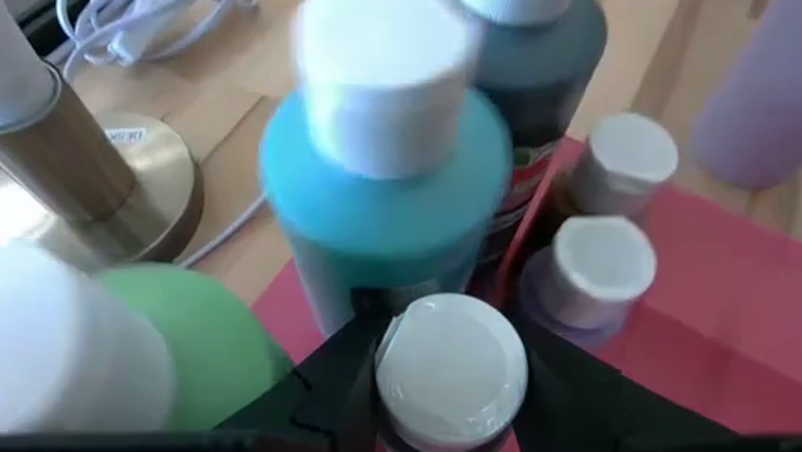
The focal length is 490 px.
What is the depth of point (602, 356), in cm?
21.5
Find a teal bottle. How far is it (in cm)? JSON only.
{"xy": [385, 198], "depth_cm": 8.5}
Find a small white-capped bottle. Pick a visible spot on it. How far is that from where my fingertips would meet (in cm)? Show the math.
Where the fingertips would meet: pixel (442, 332), depth: about 11.0 cm
Small white-capped bottle: pixel (449, 371), depth: about 8.8 cm
Ahead = object depth - fingertip depth = 8.8 - 11.0 = -2.2 cm
Right of the fingertips: about -0.1 cm
Down from the fingertips: about 0.3 cm
Distance = sqrt(ahead^2 + right^2 + down^2) = sqrt((-2.2)^2 + (-0.1)^2 + 0.3^2) = 2.2 cm
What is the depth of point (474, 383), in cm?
8.7
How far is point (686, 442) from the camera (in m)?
0.049
